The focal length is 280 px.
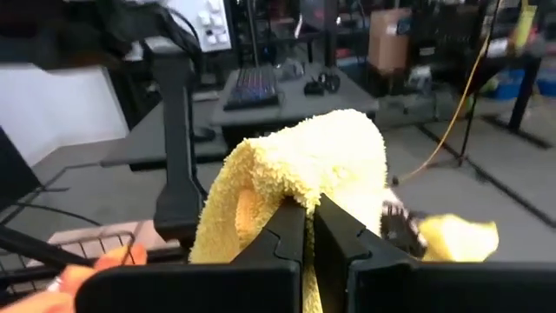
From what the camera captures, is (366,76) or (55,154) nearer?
(366,76)

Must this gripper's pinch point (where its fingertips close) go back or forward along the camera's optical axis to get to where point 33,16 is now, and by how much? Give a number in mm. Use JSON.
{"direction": "forward", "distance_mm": 77}

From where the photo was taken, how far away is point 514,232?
1642 millimetres

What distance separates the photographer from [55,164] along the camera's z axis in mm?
3102

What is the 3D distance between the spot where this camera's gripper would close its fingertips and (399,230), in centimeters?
46.1

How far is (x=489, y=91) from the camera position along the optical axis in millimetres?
3352

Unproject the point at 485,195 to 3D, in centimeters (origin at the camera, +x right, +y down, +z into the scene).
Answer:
(140.3, 26.7, 195.6)

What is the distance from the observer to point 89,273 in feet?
1.311

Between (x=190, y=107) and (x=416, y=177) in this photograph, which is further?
(x=416, y=177)

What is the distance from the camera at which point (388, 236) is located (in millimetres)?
508

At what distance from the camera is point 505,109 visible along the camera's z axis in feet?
10.474

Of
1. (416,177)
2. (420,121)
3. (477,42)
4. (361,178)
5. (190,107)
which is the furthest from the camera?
(420,121)

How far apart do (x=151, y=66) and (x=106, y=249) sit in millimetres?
375

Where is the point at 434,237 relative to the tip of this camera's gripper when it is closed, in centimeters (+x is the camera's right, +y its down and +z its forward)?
(18.2, 8.5, 25.0)

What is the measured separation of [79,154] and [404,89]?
153.48 inches

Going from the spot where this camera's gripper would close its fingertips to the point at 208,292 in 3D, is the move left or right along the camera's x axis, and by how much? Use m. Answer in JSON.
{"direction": "left", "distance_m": 0.020}

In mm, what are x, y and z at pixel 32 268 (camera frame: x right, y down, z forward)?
(-470, 208, 523)

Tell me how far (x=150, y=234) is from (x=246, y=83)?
1.953 feet

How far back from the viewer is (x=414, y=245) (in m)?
0.476

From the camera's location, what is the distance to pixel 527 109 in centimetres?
302.1

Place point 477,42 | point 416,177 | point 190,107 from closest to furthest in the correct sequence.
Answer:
point 190,107 → point 477,42 → point 416,177

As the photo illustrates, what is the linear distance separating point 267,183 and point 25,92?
153.83 inches

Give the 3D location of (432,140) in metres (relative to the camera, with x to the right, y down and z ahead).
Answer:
(1.435, -0.160, 2.729)

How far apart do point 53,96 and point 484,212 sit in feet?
13.586

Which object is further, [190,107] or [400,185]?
[400,185]

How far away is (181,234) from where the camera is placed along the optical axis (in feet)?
1.386

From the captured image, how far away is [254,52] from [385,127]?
1.648 m
